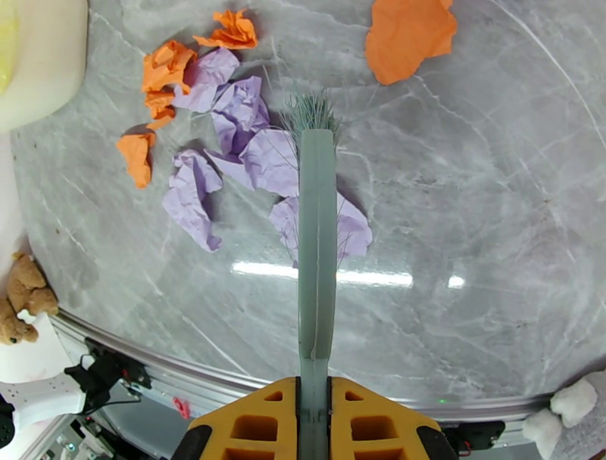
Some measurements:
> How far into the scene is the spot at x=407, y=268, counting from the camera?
About 280 mm
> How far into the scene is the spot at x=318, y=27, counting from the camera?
About 224 mm
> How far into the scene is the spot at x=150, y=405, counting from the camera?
About 548 mm
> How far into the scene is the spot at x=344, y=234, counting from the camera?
About 285 mm
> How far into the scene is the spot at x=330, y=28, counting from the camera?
About 222 mm
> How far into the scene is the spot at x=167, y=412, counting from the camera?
About 532 mm
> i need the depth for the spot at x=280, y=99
About 256 mm
